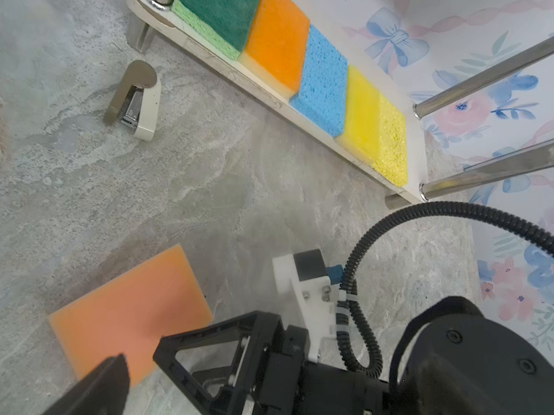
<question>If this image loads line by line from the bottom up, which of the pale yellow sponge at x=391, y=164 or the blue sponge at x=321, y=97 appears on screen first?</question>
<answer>the pale yellow sponge</answer>
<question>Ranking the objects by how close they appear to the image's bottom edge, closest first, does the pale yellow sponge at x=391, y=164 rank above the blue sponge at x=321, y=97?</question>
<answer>yes</answer>
